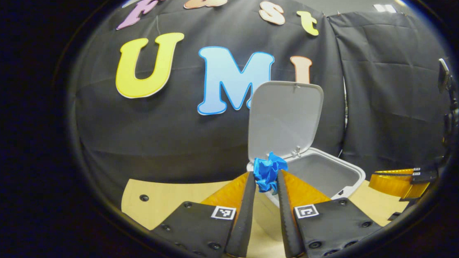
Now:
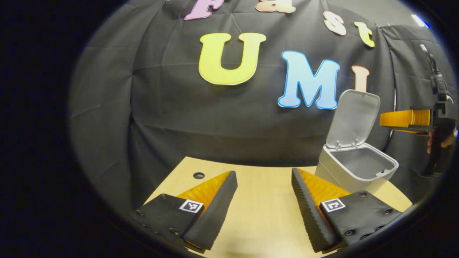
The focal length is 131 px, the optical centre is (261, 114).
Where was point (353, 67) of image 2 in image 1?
[292, 58]
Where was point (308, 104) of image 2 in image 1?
[237, 107]
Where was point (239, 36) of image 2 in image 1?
[156, 39]
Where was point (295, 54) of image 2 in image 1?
[216, 49]
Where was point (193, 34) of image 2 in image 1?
[118, 44]
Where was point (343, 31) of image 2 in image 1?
[281, 21]
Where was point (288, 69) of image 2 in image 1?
[207, 68]
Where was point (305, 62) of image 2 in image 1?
[229, 57]
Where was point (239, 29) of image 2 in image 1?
[158, 31]
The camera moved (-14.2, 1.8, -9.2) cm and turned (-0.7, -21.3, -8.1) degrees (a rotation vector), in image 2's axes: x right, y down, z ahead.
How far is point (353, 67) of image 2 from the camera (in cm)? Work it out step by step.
Same point in image 1: (292, 58)
Lens distortion: too large to triangulate
Estimated depth ≈ 68.4 cm
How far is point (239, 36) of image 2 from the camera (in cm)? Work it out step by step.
Same point in image 1: (156, 39)
Lens distortion: too large to triangulate
Estimated depth ≈ 57.7 cm
